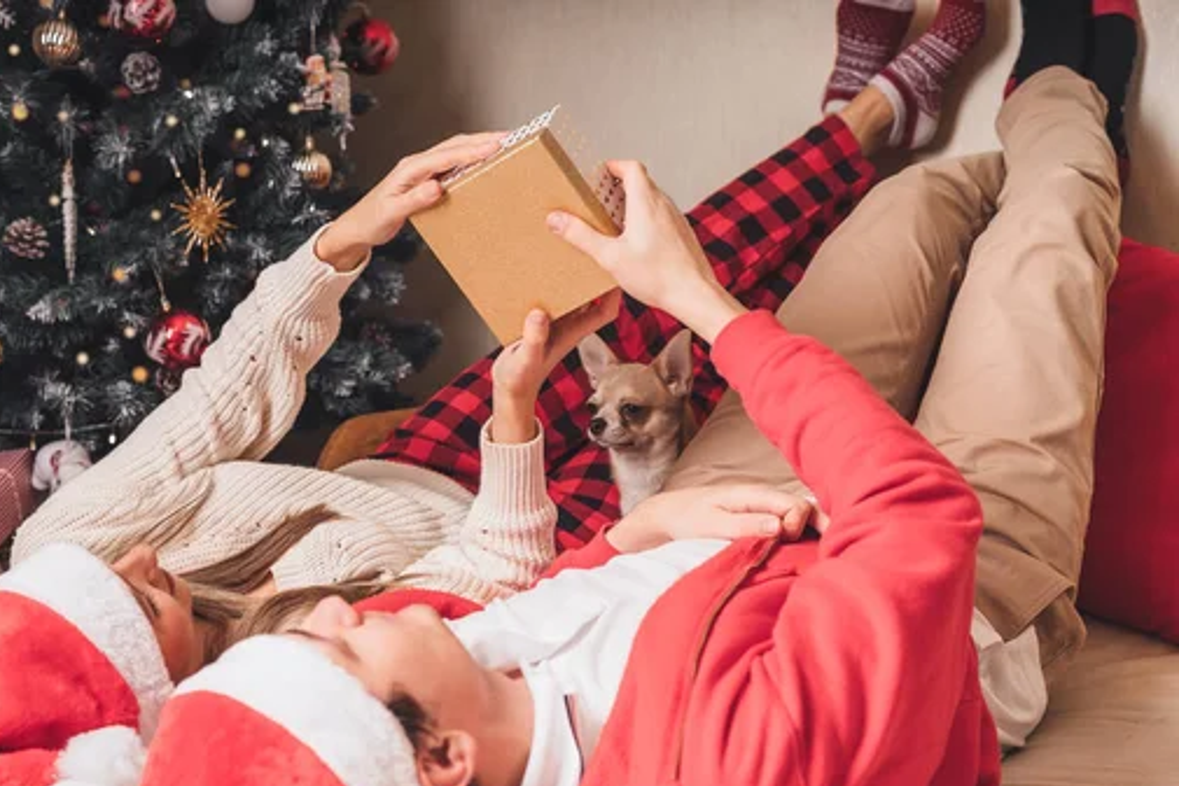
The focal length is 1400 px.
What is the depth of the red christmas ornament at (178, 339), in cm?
240.8
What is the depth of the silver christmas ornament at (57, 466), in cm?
248.2
